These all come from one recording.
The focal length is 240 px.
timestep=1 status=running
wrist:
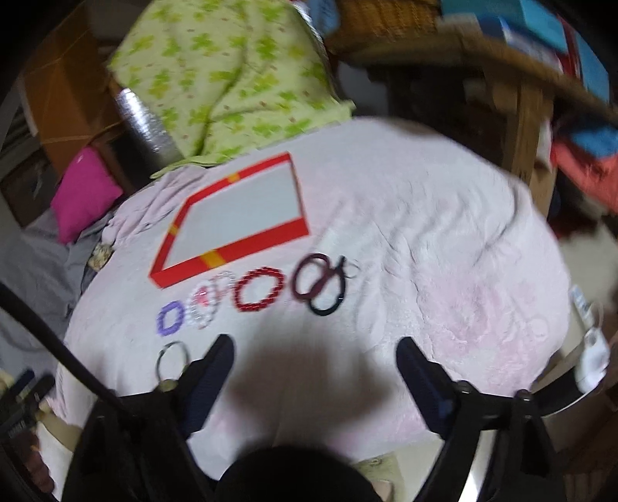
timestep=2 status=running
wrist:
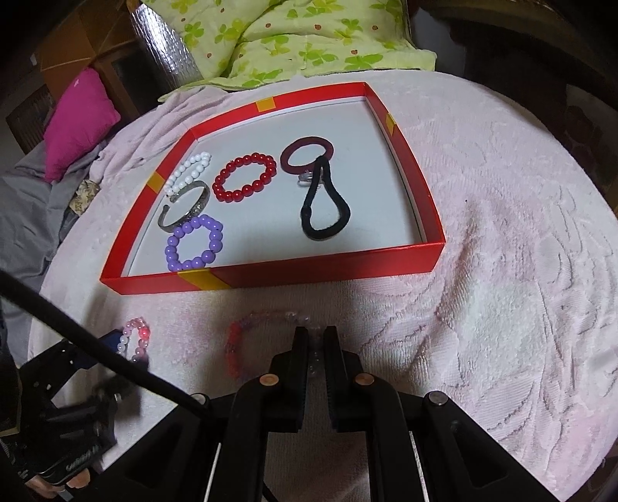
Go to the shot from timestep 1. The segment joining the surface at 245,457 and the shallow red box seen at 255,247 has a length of 250 millimeters.
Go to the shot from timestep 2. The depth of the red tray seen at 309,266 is 122 millimeters.
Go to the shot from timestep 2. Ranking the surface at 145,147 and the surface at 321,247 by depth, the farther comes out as the surface at 145,147.
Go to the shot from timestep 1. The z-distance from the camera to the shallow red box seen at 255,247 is 309 millimeters.
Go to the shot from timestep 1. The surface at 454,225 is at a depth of 252 millimeters.
